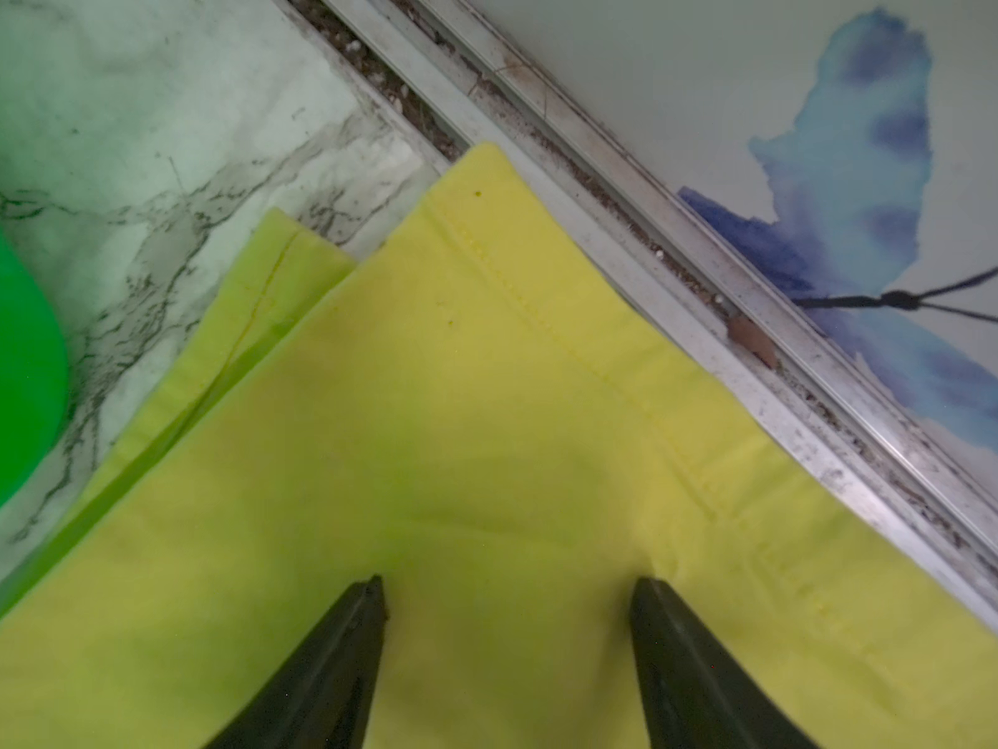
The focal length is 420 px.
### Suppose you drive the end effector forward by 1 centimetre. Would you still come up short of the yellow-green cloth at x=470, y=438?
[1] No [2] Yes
[2]

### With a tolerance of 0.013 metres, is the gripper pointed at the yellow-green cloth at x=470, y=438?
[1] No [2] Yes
[1]

